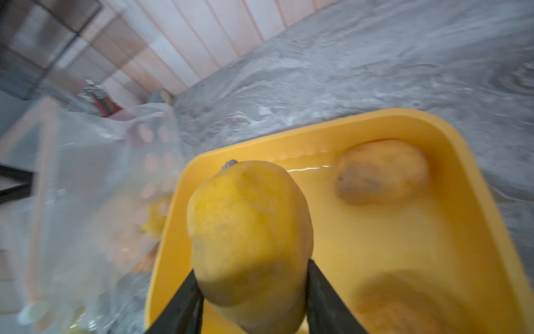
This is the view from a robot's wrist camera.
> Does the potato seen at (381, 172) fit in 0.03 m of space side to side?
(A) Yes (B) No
B
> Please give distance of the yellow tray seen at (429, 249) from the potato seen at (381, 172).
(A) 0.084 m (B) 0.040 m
A
